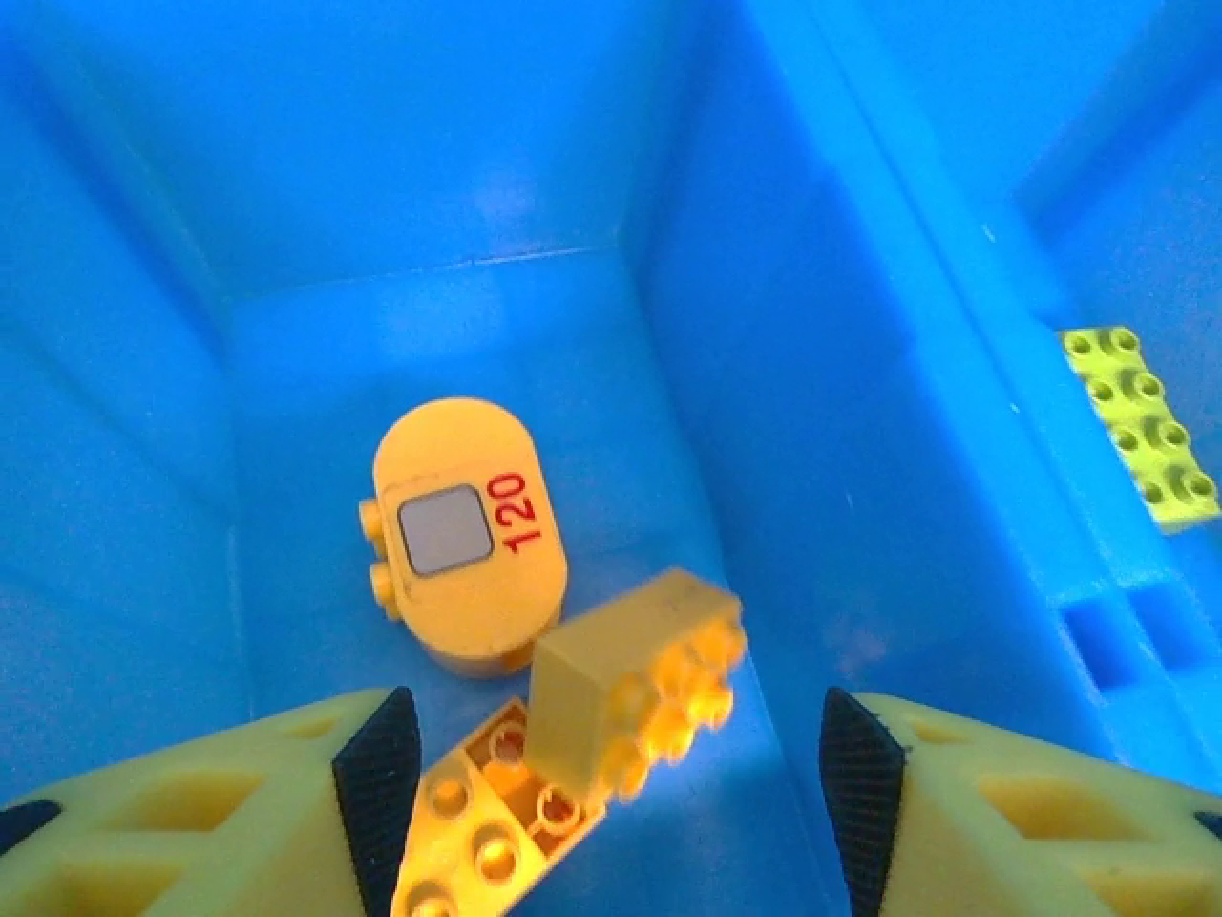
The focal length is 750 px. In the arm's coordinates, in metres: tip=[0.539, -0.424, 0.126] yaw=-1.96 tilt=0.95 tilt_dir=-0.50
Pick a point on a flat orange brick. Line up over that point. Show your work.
Flat orange brick: pixel (478, 831)
Spot straight below the gripper: (586, 761)
Offset right in the image ≈ -0.019 m
Offset up in the image ≈ -0.011 m
Image right, in the arm's axes = (cos(yaw), sin(yaw)) = (cos(-1.96), sin(-1.96)) = (-0.379, -0.925)
Image up, in the arm's axes = (-sin(yaw), cos(yaw)) = (0.925, -0.379)
Move = offset right × image right + offset up × image up = -0.019 × (-0.379, -0.925) + (-0.011) × (0.925, -0.379) = (-0.003, 0.022) m
New position = tip + move = (0.539, -0.424) + (-0.003, 0.022) = (0.536, -0.402) m
Distance to move = √((-0.003)² + 0.022²) = 0.022 m
Lined up to begin with (within 0.02 m)? 0.022 ≥ 0.02, so no
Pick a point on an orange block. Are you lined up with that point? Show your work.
Orange block: pixel (631, 688)
Spot straight below the gripper: (586, 761)
Offset right in the image ≈ 0.007 m
Offset up in the image ≈ 0.012 m
Image right, in the arm's axes = (cos(yaw), sin(yaw)) = (cos(-1.96), sin(-1.96)) = (-0.379, -0.925)
Image up, in the arm's axes = (-sin(yaw), cos(yaw)) = (0.925, -0.379)
Move = offset right × image right + offset up × image up = 0.007 × (-0.379, -0.925) + 0.012 × (0.925, -0.379) = (0.008, -0.011) m
New position = tip + move = (0.539, -0.424) + (0.008, -0.011) = (0.547, -0.435) m
Distance to move = √(0.008² + (-0.011)²) = 0.014 m
Lined up (within 0.02 m)? 0.014 < 0.02, so yes
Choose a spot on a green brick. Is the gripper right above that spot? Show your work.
Green brick: pixel (1142, 421)
Spot straight below the gripper: (586, 761)
Offset right in the image ≈ 0.164 m
Offset up in the image ≈ 0.098 m
Image right, in the arm's axes = (cos(yaw), sin(yaw)) = (cos(-1.96), sin(-1.96)) = (-0.379, -0.925)
Image up, in the arm's axes = (-sin(yaw), cos(yaw)) = (0.925, -0.379)
Move = offset right × image right + offset up × image up = 0.164 × (-0.379, -0.925) + 0.098 × (0.925, -0.379) = (0.028, -0.189) m
New position = tip + move = (0.539, -0.424) + (0.028, -0.189) = (0.567, -0.613) m
Distance to move = √(0.028² + (-0.189)²) = 0.191 m
Lined up (within 0.02 m)? 0.191 ≥ 0.02, so no
